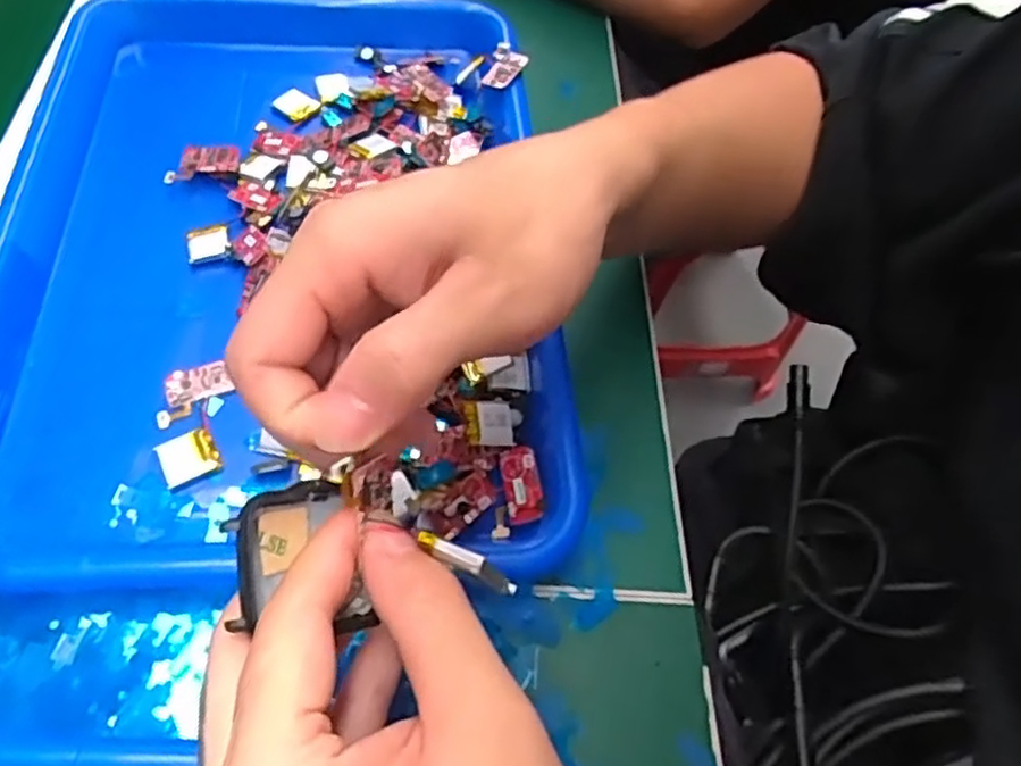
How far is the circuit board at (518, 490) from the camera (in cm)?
30.1
